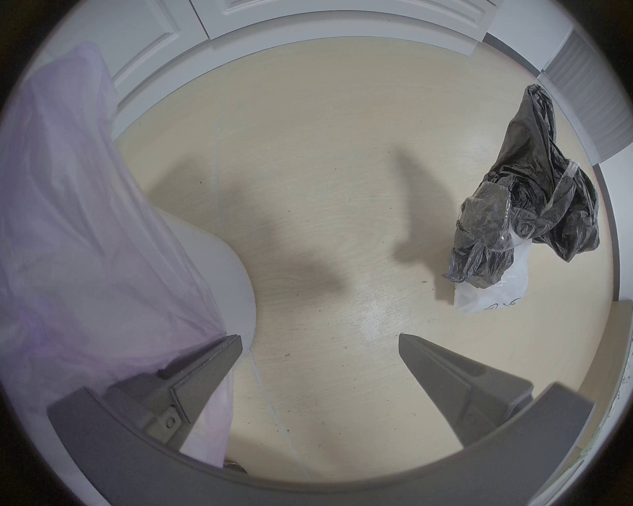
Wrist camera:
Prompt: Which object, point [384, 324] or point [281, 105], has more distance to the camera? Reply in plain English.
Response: Measured from the camera, the farther of point [384, 324] and point [281, 105] is point [281, 105].

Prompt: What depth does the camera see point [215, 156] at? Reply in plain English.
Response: From the look of it, point [215, 156] is 21.1 cm from the camera.

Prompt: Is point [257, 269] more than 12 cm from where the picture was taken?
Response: yes

